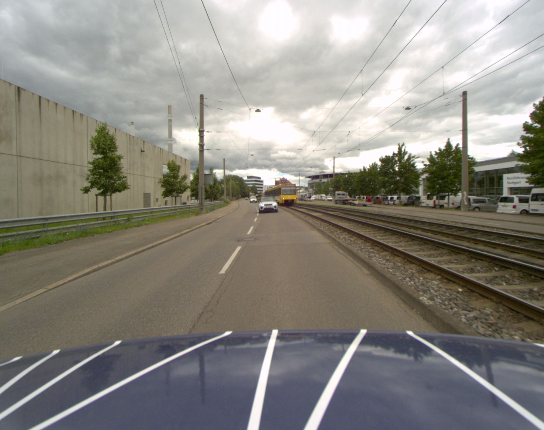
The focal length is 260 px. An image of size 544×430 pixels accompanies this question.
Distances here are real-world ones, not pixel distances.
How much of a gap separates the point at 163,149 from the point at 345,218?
2446cm

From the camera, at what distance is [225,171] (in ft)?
235

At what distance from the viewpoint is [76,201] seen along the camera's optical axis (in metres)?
17.8

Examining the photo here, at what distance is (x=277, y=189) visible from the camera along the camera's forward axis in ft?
151

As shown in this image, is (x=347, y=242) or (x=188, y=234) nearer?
(x=347, y=242)

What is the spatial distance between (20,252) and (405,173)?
42.2 meters

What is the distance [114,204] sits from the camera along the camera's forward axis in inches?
869

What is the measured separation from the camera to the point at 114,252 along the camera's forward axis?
843 cm

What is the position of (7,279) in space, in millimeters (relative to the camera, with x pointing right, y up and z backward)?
(-5722, -1372, -5861)

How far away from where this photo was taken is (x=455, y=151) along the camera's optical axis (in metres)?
27.7

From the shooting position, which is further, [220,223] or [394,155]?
[394,155]

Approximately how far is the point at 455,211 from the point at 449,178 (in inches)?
211

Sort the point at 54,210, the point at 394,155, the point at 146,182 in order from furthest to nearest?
the point at 394,155
the point at 146,182
the point at 54,210

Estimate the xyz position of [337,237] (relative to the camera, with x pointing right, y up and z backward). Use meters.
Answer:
(2.39, -0.79, -9.51)

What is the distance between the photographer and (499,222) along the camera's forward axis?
51.9 ft

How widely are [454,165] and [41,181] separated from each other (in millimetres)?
34797

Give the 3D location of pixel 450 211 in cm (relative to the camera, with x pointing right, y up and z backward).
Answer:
(1664, 35, -2411)

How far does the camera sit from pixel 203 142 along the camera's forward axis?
23814 millimetres

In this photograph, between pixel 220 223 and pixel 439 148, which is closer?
pixel 220 223

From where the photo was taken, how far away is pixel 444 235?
9.66 metres

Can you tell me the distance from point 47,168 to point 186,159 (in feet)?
83.1

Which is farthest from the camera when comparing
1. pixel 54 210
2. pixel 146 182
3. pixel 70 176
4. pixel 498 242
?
pixel 146 182

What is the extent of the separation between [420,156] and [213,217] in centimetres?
3323
